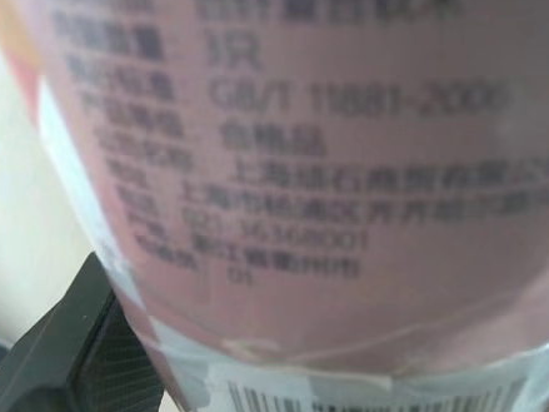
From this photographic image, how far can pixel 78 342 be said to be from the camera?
0.060 meters

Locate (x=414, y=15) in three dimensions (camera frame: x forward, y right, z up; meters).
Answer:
(0.034, 0.010, 0.013)

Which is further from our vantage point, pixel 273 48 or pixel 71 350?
pixel 71 350

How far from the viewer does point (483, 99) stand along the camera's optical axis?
0.118 ft

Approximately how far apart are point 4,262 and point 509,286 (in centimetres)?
11.5

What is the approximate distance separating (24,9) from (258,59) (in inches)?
0.89

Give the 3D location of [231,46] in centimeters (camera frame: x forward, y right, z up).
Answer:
(3.7, -0.3, 1.2)

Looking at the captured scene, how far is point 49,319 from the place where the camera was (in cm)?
6.4

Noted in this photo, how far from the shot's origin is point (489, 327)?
0.048 meters

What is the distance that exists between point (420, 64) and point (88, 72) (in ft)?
0.092

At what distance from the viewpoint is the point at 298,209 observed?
42mm

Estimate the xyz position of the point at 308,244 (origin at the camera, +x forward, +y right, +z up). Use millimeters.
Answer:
(44, 3, -3)

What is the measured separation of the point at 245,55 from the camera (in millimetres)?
37

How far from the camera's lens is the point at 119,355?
65 millimetres

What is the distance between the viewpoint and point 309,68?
36 mm

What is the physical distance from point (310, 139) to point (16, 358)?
0.046m

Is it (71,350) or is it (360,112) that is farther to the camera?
(71,350)

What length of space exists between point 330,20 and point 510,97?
15mm

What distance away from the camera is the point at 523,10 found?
0.109 feet

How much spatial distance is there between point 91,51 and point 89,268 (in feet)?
0.123
